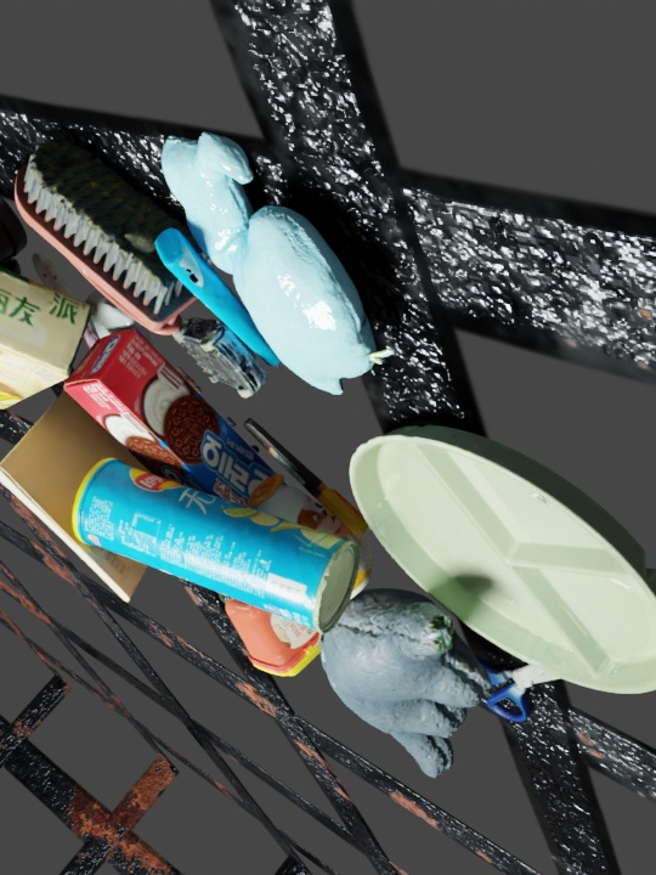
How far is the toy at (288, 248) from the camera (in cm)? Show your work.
Edges: (165, 140), (341, 393)
Physical size across the line of sight: about 16.8 cm
Apparent size = sqrt((341 - 165)^2 + (393 - 140)^2) = 308 px
Focal length: about 1110 px
Distance = focal length * physical size / apparent size = 1110 * 16.8 / 308 = 60.5 cm
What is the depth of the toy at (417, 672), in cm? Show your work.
Edges: (321, 639), (452, 751)
Physical size across the line of sight: about 13.9 cm
Apparent size = sqrt((452 - 321)^2 + (751 - 639)^2) = 172 px
Distance = focal length * physical size / apparent size = 1110 * 13.9 / 172 = 89.7 cm
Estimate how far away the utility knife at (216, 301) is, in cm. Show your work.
Edges: (155, 238), (280, 364)
Physical size across the line of sight: about 10.7 cm
Apparent size = sqrt((280 - 155)^2 + (364 - 238)^2) = 177 px
Distance = focal length * physical size / apparent size = 1110 * 10.7 / 177 = 67.1 cm
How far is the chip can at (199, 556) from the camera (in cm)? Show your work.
Edges: (74, 498), (351, 596)
Physical size across the line of sight: about 21.9 cm
Apparent size = sqrt((351 - 74)^2 + (596 - 498)^2) = 294 px
Distance = focal length * physical size / apparent size = 1110 * 21.9 / 294 = 82.7 cm
